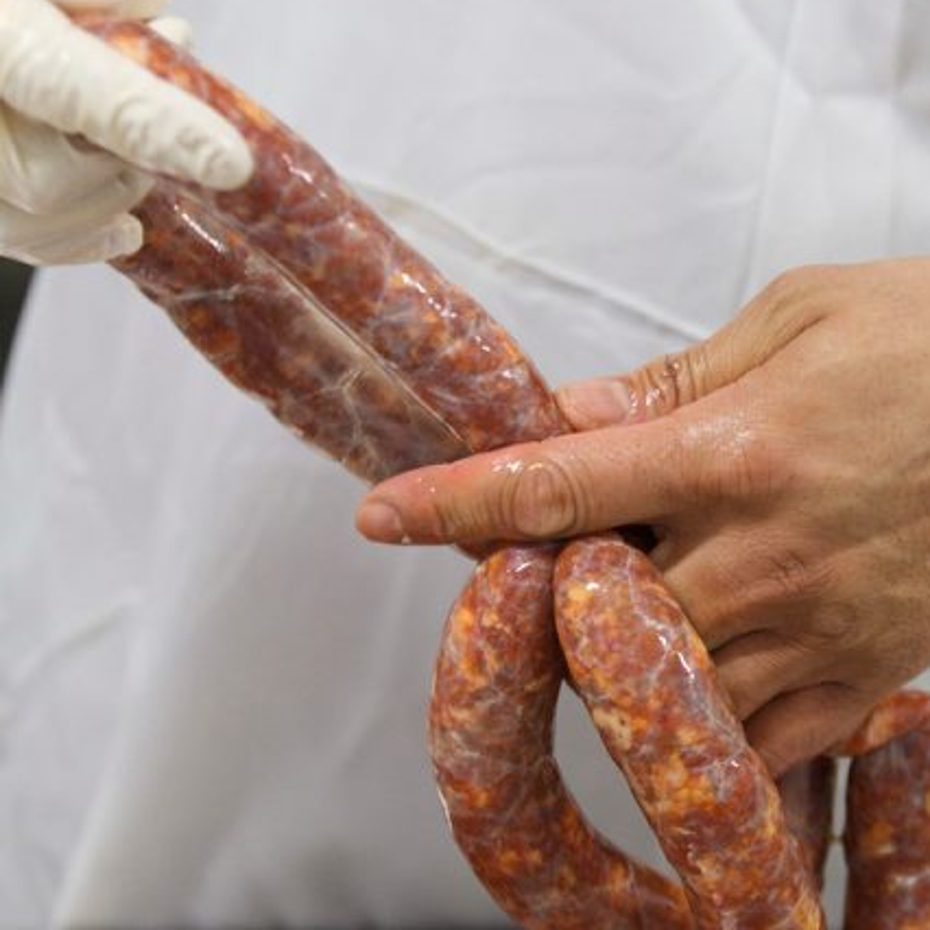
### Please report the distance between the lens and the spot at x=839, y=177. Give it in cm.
97 cm.

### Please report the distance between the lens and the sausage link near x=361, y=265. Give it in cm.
78 cm.

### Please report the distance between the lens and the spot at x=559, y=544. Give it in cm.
82 cm.

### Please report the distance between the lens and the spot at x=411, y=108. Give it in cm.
99 cm.

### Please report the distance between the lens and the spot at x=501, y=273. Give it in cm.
100 cm.

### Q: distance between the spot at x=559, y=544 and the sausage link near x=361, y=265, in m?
0.09 m.

